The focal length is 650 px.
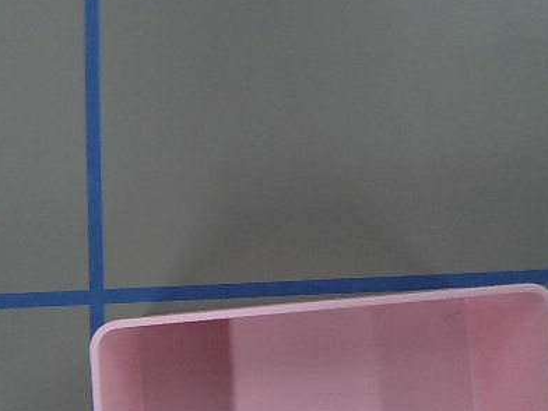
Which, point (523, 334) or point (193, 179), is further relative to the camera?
point (193, 179)

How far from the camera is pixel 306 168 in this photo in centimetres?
45.2

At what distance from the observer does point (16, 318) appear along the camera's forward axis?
0.43m

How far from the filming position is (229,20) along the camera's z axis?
1.493 feet

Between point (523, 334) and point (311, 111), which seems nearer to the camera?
point (523, 334)

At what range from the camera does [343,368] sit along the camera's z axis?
443mm

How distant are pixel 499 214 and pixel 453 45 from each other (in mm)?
121

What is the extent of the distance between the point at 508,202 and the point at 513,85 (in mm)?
81

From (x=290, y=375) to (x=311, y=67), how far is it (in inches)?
8.31

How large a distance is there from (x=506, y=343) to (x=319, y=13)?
0.25 meters

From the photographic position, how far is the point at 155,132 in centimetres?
44.6

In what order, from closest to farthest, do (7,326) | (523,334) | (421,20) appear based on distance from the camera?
(523,334) < (7,326) < (421,20)

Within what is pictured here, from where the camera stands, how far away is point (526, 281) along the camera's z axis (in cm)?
46.0

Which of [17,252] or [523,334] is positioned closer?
[523,334]

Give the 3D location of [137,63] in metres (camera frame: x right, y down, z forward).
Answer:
(-0.095, -0.099, 0.448)

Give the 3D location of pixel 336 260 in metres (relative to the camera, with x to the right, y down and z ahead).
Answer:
(0.042, 0.038, 0.450)

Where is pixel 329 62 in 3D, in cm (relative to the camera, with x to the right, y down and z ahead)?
(3.8, -10.0, 45.9)

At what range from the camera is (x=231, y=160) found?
1.472 feet

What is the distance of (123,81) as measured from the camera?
0.45 metres

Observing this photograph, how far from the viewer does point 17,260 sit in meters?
0.43

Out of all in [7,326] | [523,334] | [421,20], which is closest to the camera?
[523,334]

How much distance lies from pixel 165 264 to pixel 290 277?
3.36 inches

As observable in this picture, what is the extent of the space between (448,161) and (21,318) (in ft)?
1.02
